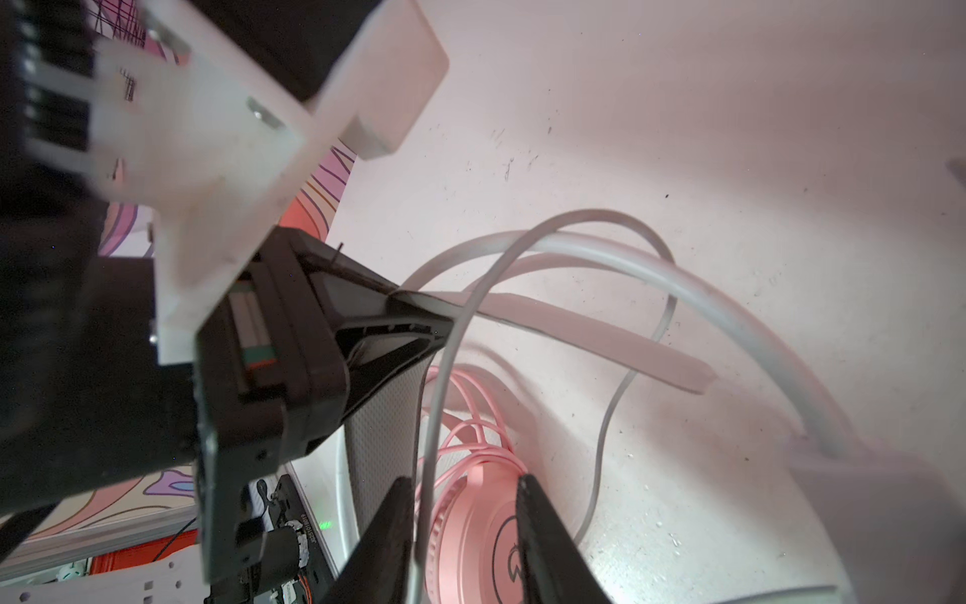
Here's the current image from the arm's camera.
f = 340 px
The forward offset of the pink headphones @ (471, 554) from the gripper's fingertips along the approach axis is 58 millimetres.
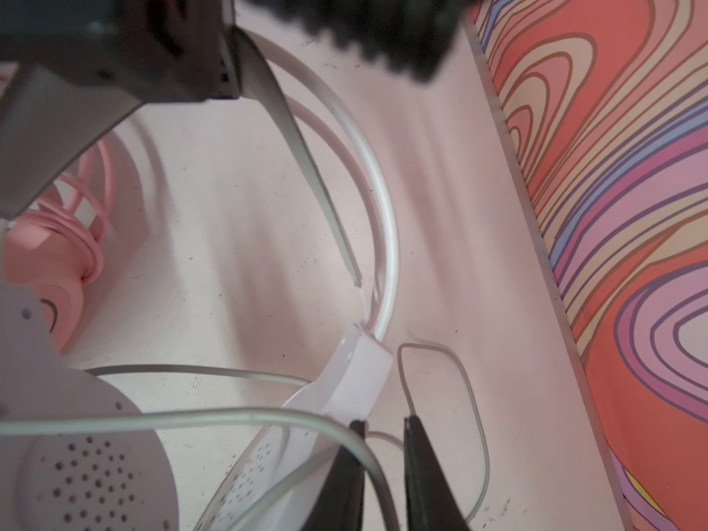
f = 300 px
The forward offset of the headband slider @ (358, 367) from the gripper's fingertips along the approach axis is 35 millimetres.
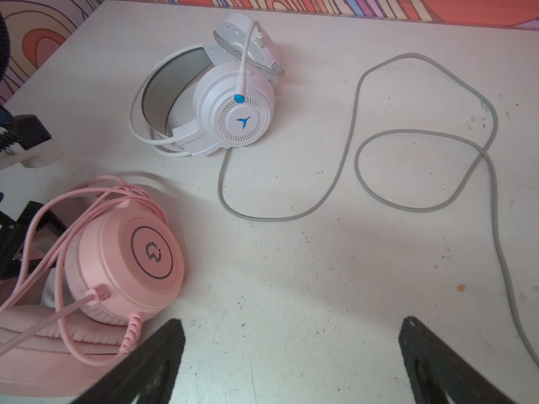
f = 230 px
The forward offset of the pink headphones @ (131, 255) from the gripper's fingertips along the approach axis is 92 millimetres.
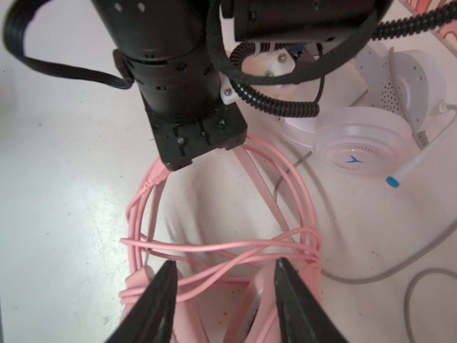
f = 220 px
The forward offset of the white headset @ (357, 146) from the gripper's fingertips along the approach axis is 131 millimetres.
